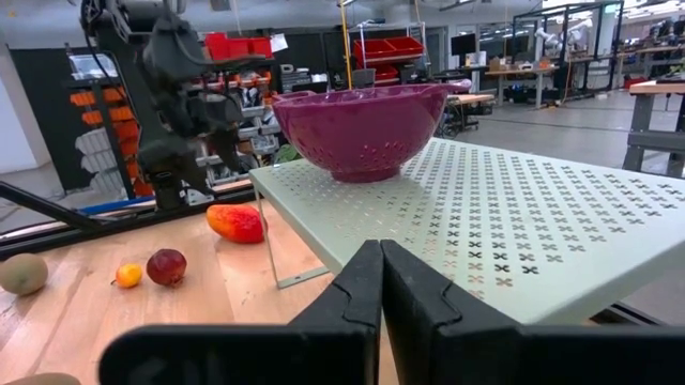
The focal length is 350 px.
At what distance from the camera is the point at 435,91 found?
24.6 cm

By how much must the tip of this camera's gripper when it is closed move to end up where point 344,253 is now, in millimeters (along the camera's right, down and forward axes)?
(-11, 12, 74)

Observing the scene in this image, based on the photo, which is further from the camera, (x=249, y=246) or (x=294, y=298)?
(x=249, y=246)

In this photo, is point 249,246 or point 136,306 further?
point 249,246

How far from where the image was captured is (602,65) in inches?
203.29

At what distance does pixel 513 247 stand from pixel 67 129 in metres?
4.433

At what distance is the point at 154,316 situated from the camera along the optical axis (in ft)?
1.319

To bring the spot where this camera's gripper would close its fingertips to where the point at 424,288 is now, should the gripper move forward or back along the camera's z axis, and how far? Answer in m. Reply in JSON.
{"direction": "back", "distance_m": 0.038}

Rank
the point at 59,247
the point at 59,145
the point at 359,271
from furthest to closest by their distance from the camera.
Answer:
the point at 59,145
the point at 59,247
the point at 359,271

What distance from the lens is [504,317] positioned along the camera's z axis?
60mm

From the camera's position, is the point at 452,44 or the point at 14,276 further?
the point at 452,44

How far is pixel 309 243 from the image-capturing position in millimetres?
218

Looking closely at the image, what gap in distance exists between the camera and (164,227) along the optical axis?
2.230ft

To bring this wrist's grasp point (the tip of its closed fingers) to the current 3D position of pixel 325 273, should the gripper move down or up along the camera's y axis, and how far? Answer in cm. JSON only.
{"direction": "down", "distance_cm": 8.2}

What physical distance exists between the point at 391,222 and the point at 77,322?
41.9cm

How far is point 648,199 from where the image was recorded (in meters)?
0.206

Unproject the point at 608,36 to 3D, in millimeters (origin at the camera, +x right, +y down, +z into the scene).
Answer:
(3751, -2264, 4888)

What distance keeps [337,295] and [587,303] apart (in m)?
0.121

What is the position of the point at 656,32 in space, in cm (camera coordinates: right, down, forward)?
(416.4, -218.2, 459.9)

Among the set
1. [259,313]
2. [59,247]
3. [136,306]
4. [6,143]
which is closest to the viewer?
[259,313]

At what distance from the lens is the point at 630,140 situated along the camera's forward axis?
7.180 ft

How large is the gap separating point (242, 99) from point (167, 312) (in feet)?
7.266

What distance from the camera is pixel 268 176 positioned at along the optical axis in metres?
0.343

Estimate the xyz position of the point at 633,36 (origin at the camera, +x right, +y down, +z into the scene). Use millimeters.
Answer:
(4041, -2230, 4819)

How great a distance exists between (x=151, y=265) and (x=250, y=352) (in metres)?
0.490

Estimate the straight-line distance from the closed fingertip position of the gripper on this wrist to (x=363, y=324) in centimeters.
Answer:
5.2

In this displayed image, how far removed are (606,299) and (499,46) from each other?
604.1 cm
